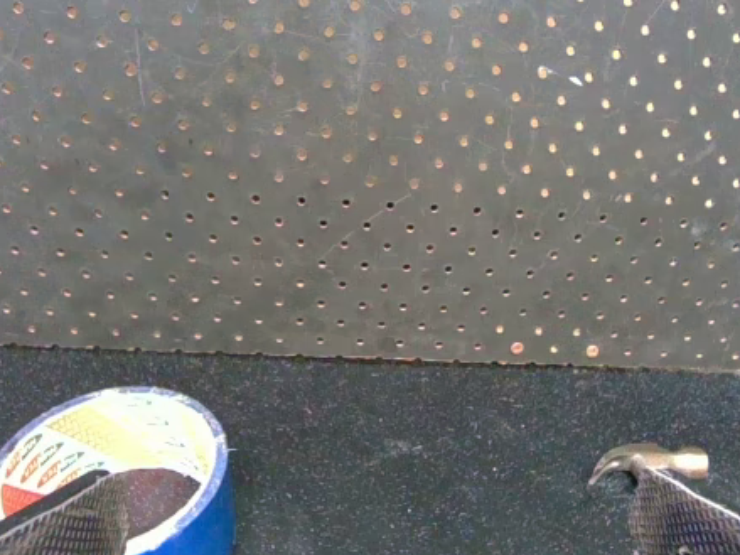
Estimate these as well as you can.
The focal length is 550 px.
Question: gripper has to go right for the tape roll near (123,429)?
Answer: No

Question: Would the hand remain short of the tape roll near (123,429) following a 22 cm forward move along its axis?
Answer: No

Question: How far from the tips of my gripper is the pegboard near (592,183)?
Answer: 26.4 cm

